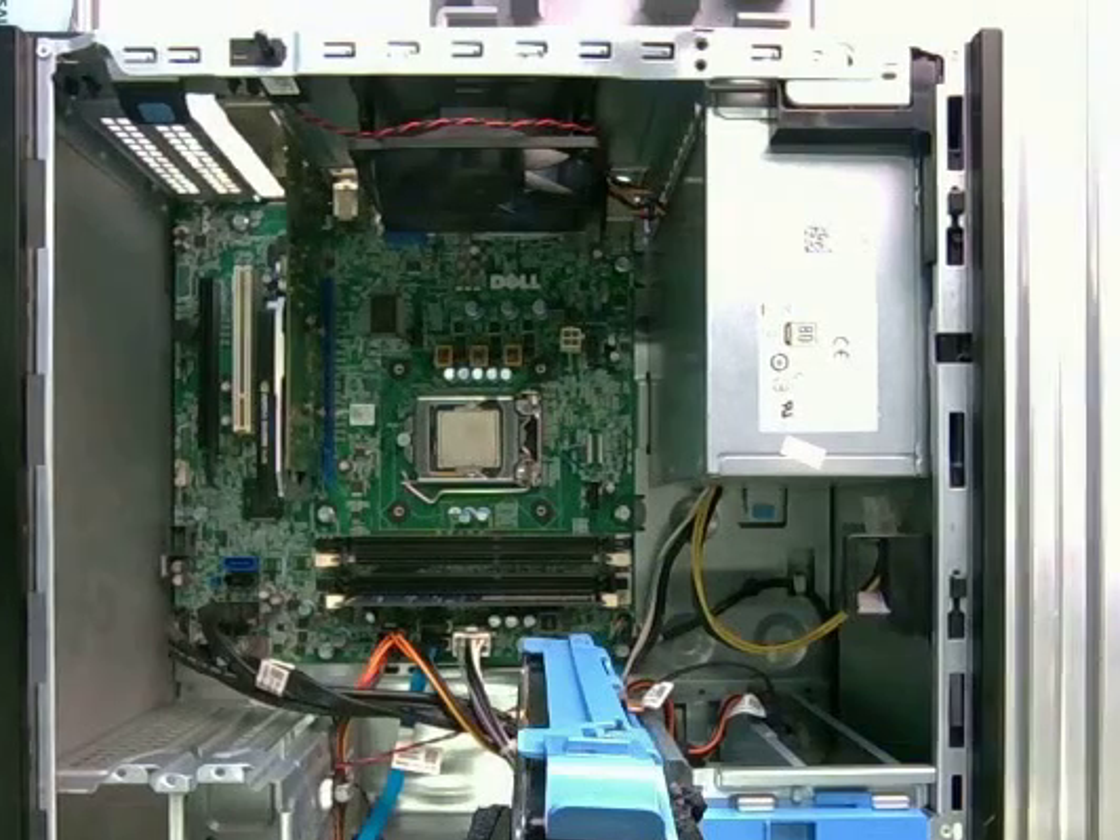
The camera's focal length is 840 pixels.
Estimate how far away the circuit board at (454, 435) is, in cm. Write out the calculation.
Real span: about 24.1 cm
Endpoints: (175, 432), (634, 438)
Apparent span = sqrt((634 - 175)^2 + (438 - 432)^2) = 459 px
Distance = focal length * real span / apparent span = 840 * 24.1 / 459 = 44.1 cm
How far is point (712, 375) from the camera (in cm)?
30.0
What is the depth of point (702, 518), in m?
0.422
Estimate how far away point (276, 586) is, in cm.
43.7
